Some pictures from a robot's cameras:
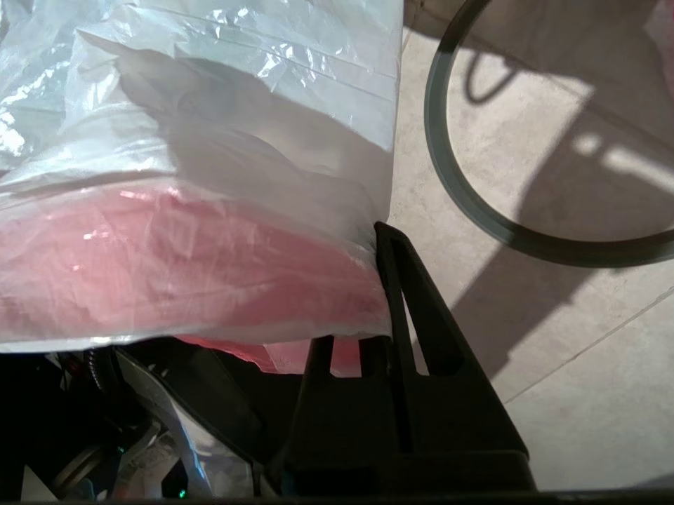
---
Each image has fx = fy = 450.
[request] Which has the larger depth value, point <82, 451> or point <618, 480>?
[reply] point <618, 480>
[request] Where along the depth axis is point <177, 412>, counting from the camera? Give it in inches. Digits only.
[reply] 16.2
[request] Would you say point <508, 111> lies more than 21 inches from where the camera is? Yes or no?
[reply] no
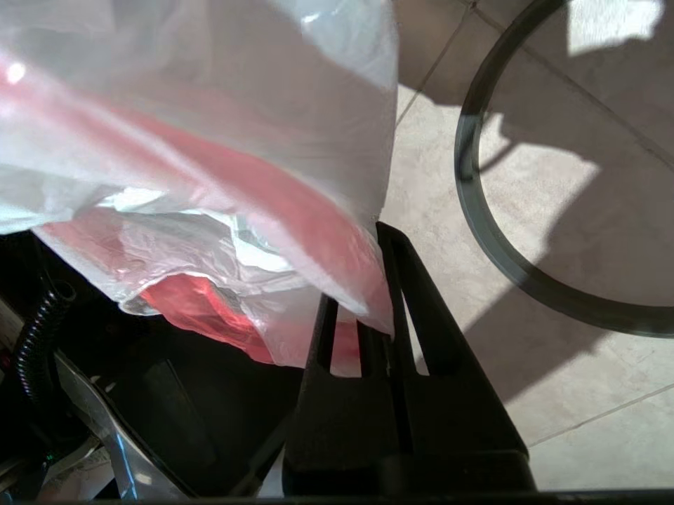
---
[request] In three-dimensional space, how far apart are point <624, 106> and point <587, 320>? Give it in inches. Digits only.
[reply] 6.1
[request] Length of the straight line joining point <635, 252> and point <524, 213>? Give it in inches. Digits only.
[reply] 3.0
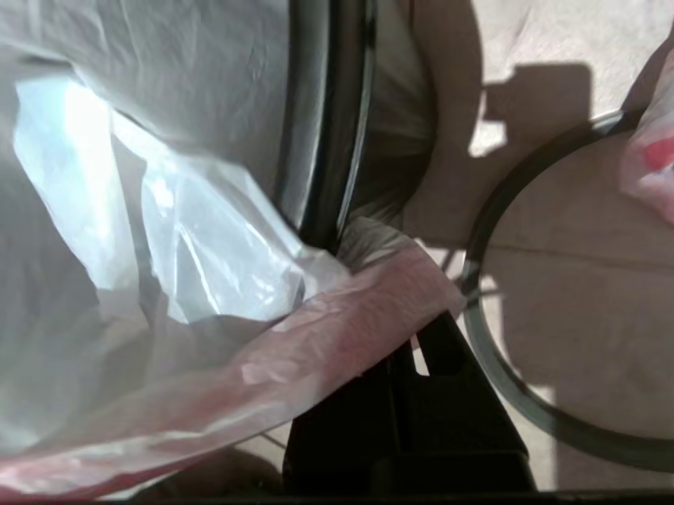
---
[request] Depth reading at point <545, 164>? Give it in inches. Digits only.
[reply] 11.9
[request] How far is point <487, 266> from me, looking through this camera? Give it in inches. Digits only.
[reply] 13.2
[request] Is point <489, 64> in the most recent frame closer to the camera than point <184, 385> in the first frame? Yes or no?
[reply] yes
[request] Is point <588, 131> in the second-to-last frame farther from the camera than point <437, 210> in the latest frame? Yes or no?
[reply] no
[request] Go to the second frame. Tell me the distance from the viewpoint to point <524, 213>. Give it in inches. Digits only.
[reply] 13.4
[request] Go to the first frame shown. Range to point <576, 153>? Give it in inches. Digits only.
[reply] 13.7
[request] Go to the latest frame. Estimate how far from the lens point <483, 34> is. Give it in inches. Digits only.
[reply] 11.9
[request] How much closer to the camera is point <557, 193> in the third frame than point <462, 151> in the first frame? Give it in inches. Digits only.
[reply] 3.4
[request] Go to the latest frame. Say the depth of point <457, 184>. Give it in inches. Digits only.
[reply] 13.0
